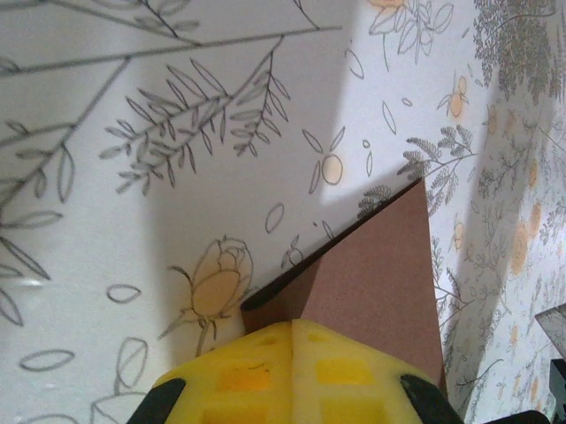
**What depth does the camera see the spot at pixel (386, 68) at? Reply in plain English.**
In this image, the depth of the spot at pixel (386, 68) is roughly 118 mm.

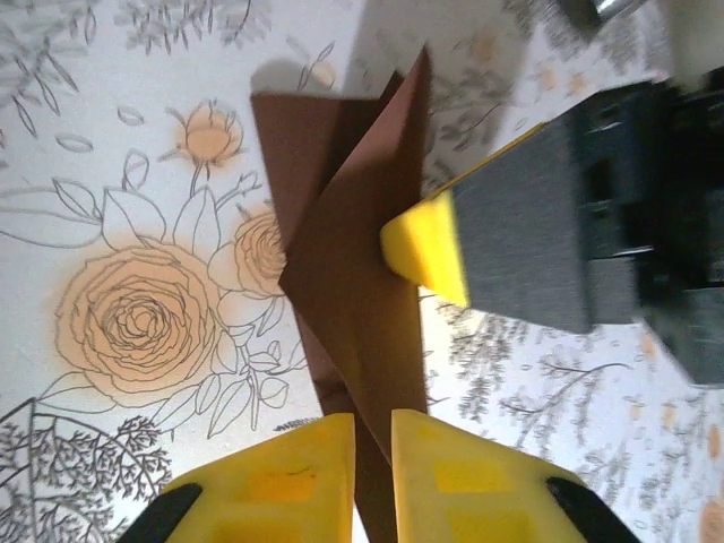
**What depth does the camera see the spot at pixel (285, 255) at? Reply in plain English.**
In this image, the depth of the spot at pixel (285, 255) is roughly 138 mm.

